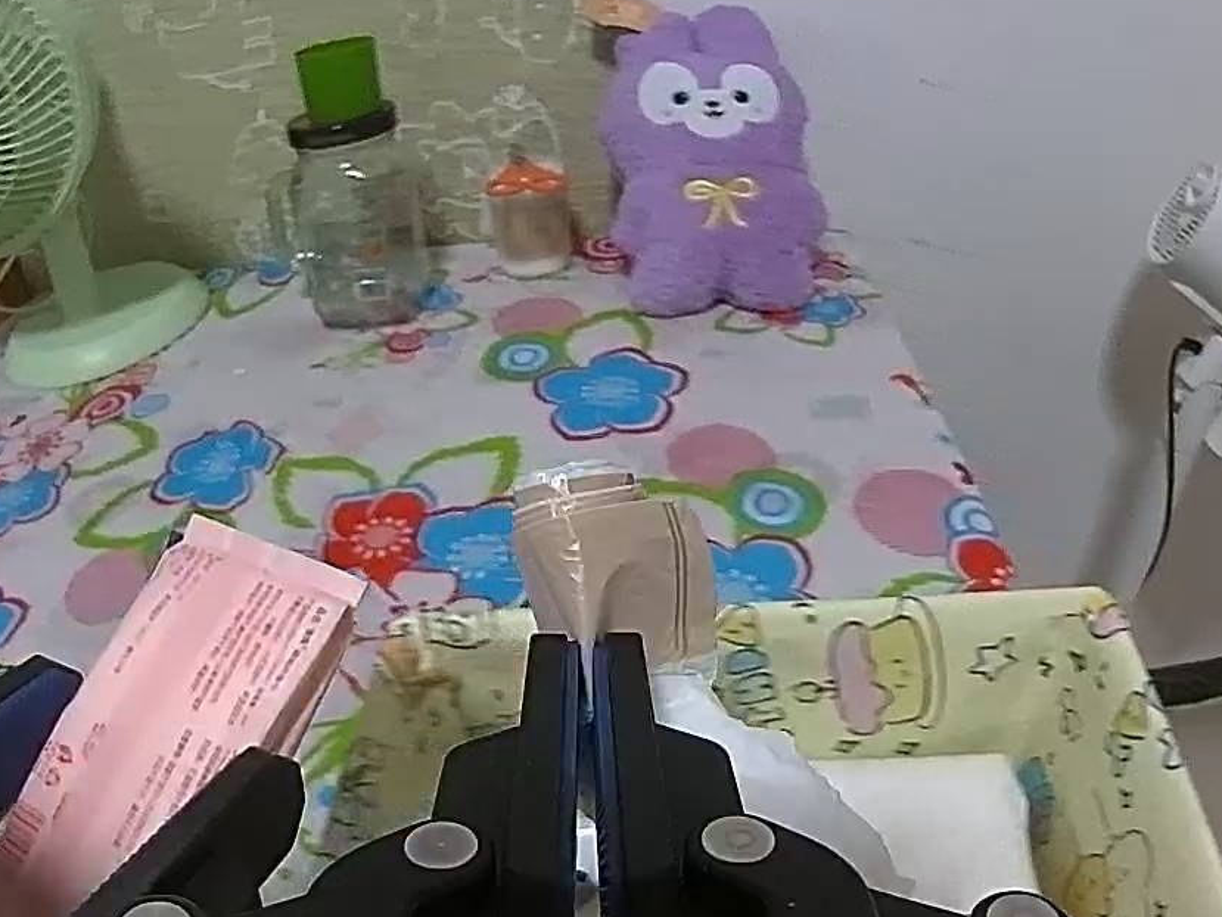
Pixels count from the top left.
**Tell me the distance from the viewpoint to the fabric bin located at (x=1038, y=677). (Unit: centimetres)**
22.4 centimetres

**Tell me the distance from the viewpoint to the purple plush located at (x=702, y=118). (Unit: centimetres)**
54.9 centimetres

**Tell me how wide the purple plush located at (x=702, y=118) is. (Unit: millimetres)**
123 millimetres

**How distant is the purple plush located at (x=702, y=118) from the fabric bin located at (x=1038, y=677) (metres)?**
0.424 metres

